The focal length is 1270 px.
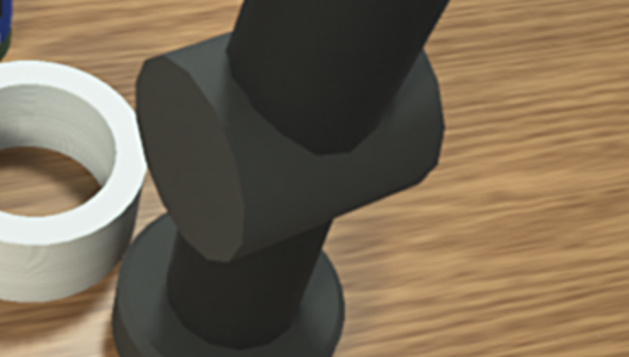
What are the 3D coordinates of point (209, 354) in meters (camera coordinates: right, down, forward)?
(-0.044, 0.074, 0.532)

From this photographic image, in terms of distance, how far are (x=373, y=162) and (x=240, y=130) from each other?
0.054m

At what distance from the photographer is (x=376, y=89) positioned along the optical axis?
0.402 meters

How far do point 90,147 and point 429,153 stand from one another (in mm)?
207

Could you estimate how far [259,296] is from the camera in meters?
0.503

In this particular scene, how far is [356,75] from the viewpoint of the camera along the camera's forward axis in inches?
15.35

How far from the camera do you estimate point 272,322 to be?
0.526 m

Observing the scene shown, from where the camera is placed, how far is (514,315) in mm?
622

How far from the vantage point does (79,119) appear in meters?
0.596

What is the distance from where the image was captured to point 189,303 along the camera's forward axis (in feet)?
1.714

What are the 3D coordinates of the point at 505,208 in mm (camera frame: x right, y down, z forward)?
(96, 15, 660)

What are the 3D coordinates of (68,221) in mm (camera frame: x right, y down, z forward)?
(-105, 19, 540)

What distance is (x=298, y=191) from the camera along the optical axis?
1.405 ft

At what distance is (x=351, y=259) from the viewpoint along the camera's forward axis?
620 millimetres
